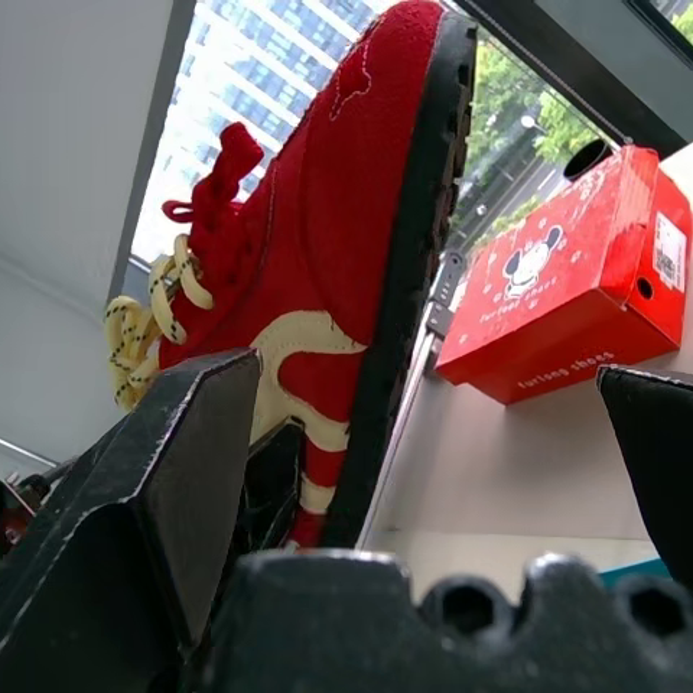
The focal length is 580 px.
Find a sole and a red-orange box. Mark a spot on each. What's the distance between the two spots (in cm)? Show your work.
Sole: at (435, 162), depth ~ 12.5 cm
Red-orange box: at (573, 292), depth ~ 39.6 cm
Difference in the image plane ~ 11.7 cm
Depth difference = 39.6 - 12.5 = 27.1 cm
Straight-line distance = sqrt(difference in the image plane**2 + depth difference**2) = sqrt(11.7**2 + 27.1**2) = 29.5 cm
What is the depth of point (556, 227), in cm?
48.2
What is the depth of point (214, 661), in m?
0.043
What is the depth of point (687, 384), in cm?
7.7
